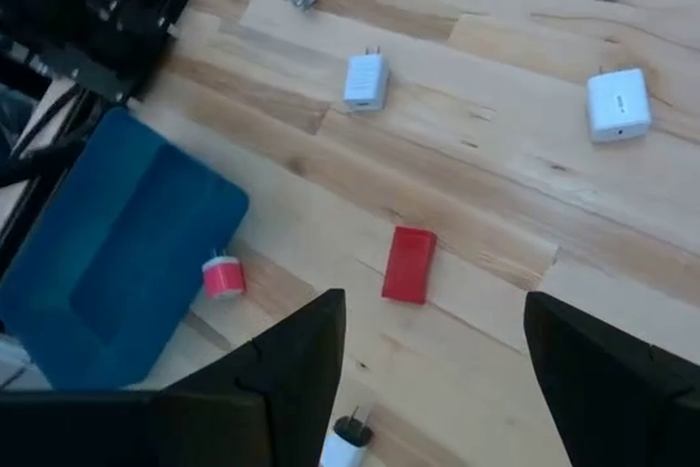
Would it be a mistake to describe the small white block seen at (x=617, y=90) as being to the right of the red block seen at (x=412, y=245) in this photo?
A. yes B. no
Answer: B.
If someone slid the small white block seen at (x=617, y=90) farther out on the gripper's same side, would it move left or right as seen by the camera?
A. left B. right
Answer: B.
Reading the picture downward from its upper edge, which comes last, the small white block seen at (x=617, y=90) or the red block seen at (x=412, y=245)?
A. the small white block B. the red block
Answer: B.
